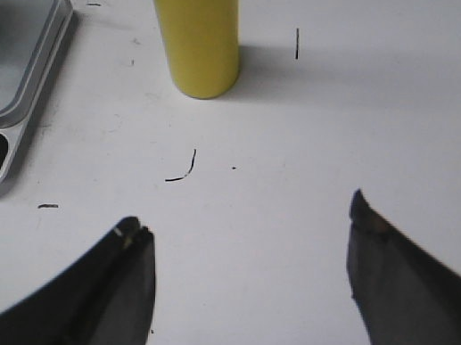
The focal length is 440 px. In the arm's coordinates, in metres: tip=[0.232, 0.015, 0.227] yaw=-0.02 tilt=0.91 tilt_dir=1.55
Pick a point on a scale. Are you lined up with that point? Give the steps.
Scale: pixel (4, 72)
Spot straight below the gripper: (251, 336)
Gap right in the picture ≈ -0.196 m
Gap up in the picture ≈ 0.193 m
Picture right, in the arm's axes = (cos(yaw), sin(yaw)) = (cos(-0.02), sin(-0.02)) = (1.000, -0.020)
Picture up, in the arm's axes = (-sin(yaw), cos(yaw)) = (0.020, 1.000)
Move = gap right × picture right + gap up × picture up = -0.196 × (1.000, -0.020) + 0.193 × (0.020, 1.000) = (-0.192, 0.197) m
Goal = tip + move = (0.232, 0.015) + (-0.192, 0.197) = (0.040, 0.212) m
Length of the move = √((-0.192)² + 0.197²) = 0.275 m
Lined up (within 0.02 m)? 0.275 ≥ 0.02, so no
